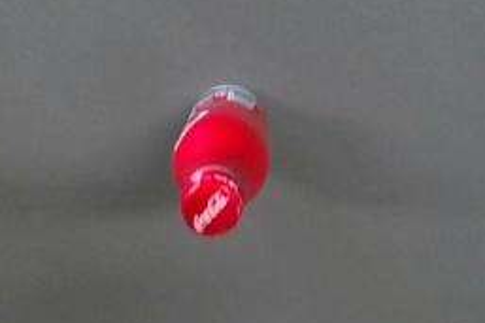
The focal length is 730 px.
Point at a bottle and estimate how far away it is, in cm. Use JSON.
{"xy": [219, 155], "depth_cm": 34.6}
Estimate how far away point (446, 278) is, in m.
0.51
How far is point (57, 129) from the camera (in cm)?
48.4
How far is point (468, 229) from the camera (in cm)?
50.1
